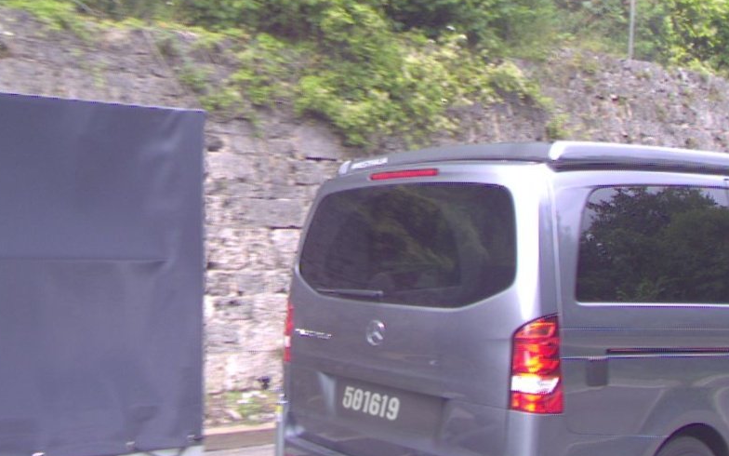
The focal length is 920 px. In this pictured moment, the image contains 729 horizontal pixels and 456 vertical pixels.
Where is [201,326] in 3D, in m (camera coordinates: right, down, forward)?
(-0.52, 0.30, 2.82)

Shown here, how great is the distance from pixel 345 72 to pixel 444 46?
143 cm

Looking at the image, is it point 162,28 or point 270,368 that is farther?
point 162,28

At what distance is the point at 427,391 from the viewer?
3310mm

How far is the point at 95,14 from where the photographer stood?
26.7ft

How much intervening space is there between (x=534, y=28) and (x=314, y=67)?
4487mm

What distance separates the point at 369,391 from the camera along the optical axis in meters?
3.10

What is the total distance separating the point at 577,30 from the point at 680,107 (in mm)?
1920

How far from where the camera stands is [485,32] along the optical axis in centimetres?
1085

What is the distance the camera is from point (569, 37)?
41.5 feet

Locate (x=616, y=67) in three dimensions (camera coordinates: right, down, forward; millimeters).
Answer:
(3184, -1987, 12504)

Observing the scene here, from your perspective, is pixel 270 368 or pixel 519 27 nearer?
pixel 270 368

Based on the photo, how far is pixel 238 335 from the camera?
9.33 feet

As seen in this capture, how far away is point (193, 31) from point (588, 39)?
6.02m

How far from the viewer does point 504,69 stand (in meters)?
10.9

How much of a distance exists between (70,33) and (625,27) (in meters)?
8.69

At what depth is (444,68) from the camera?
10.2 m

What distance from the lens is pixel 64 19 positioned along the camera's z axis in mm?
7514

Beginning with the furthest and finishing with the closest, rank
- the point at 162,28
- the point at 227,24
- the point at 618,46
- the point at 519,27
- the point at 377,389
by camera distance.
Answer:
the point at 618,46 > the point at 519,27 > the point at 227,24 > the point at 162,28 > the point at 377,389

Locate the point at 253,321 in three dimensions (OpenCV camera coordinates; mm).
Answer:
(-354, 282, 2843)

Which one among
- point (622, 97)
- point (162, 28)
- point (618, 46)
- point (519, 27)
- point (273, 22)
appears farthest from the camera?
point (618, 46)

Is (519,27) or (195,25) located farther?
(519,27)

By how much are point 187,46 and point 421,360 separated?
5.58 m
